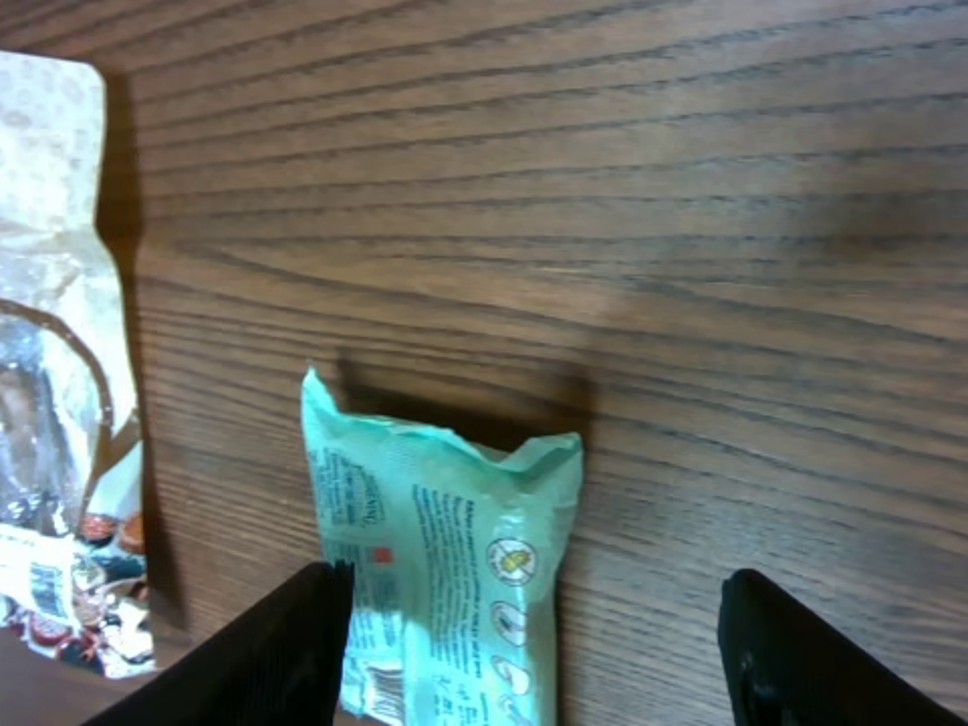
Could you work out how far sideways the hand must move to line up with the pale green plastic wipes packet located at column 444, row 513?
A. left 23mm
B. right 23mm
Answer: A
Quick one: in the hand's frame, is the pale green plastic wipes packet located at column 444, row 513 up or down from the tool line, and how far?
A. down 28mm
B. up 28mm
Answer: A
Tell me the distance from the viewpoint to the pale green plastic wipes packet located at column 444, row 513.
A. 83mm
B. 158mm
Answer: B
